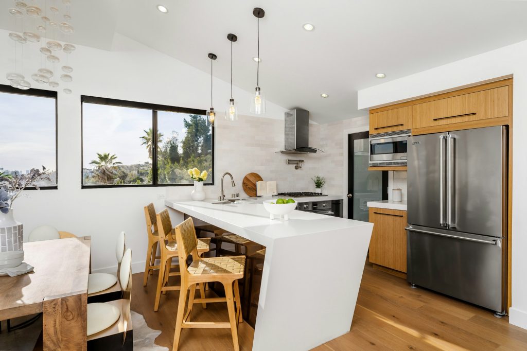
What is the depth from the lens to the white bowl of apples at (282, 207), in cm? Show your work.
Opposite edges: (263, 203), (297, 204)
Actual size across the view ~ 26.8 cm
Apparent size = sqrt((297 - 263)**2 + (204 - 203)**2) = 34 px
Focal length ~ 290 px
Distance = focal length * actual size / apparent size = 290 * 26.8 / 34 = 228.6 cm
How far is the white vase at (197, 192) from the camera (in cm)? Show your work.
Opposite edges: (198, 181), (198, 200)
Actual size across the view ~ 25.7 cm
Apparent size = 200 - 181 = 19 px
Distance = focal length * actual size / apparent size = 290 * 25.7 / 19 = 392.3 cm
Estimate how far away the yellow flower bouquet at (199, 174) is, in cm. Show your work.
Opposite edges: (187, 170), (207, 176)
Actual size across the view ~ 28.1 cm
Apparent size = sqrt((207 - 187)**2 + (176 - 170)**2) = 21 px
Distance = focal length * actual size / apparent size = 290 * 28.1 / 21 = 388.0 cm
